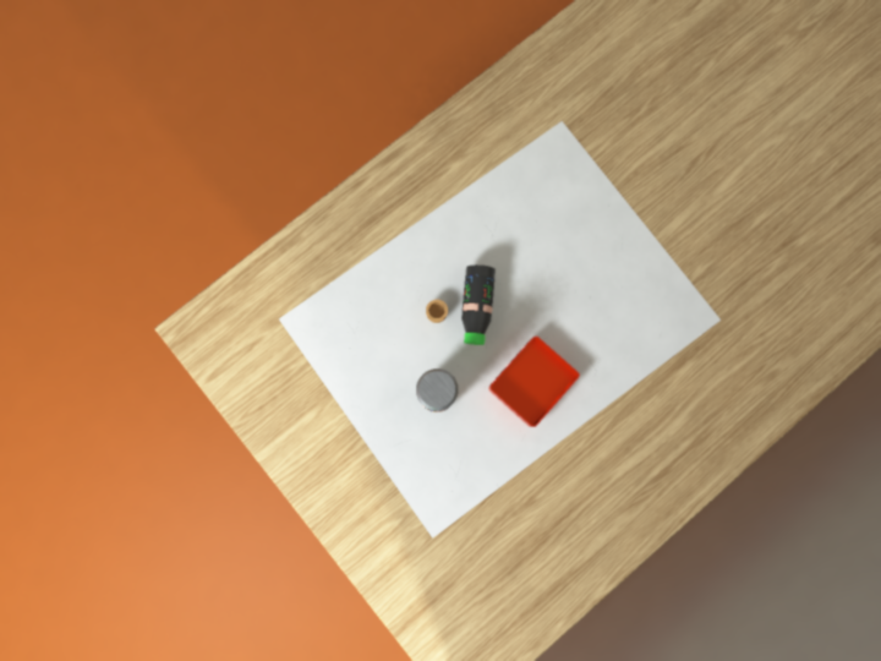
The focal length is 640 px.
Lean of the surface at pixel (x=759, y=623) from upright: 0°
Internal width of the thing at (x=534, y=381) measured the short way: 0.081 meters
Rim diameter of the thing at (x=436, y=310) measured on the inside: 0.024 meters
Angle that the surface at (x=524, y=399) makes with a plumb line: 90°
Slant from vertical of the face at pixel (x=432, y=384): 90°
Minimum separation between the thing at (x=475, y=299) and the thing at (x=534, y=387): 0.044 meters
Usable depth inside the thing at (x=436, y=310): 0.016 meters
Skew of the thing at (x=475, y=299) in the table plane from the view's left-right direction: 85°
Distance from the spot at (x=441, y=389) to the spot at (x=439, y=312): 0.175 meters
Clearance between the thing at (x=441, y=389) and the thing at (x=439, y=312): 0.076 meters
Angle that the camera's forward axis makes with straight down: 8°
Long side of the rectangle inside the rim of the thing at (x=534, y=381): 0.098 meters
